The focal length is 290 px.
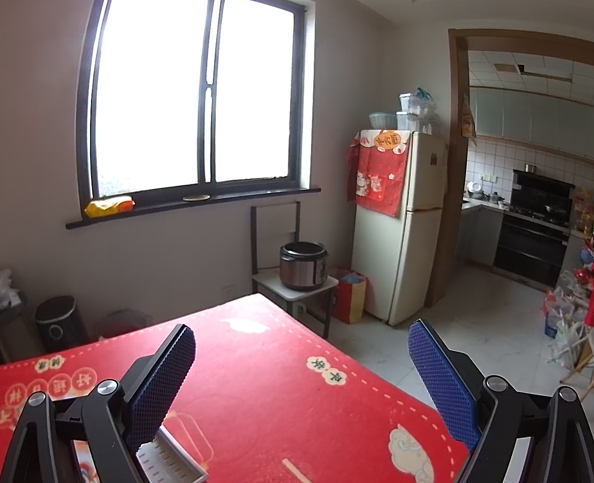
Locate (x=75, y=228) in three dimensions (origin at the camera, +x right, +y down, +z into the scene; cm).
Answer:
(-101.0, -7.2, 101.3)

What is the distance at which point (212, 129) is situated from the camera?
4.834 ft

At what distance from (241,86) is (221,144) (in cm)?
39.5

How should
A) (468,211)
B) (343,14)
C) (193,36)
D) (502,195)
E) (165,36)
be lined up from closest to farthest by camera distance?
1. (165,36)
2. (193,36)
3. (343,14)
4. (468,211)
5. (502,195)

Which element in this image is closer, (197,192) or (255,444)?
(255,444)

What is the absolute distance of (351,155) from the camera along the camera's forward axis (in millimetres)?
1909

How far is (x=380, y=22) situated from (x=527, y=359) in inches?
116.56

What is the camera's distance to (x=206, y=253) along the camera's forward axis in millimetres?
1528

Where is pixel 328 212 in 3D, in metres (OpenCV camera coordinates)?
(0.229, -0.212, 2.063)

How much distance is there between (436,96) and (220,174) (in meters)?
1.662

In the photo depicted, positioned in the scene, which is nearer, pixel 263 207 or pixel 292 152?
pixel 263 207

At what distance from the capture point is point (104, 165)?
116.8 centimetres

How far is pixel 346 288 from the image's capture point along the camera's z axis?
193.8 cm

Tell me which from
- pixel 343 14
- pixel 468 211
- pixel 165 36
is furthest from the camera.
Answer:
pixel 468 211

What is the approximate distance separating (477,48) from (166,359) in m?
2.714

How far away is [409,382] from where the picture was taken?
138.9 centimetres

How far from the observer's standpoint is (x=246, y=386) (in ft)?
1.765

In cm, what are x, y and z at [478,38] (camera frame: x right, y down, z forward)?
(137.6, -157.1, 142.5)

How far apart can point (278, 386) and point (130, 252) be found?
107.9 cm

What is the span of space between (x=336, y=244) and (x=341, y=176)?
51.9 cm

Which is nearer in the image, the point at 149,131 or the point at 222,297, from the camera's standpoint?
the point at 149,131

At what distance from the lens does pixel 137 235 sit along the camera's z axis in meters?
1.249

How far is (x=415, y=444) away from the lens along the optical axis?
38.2cm
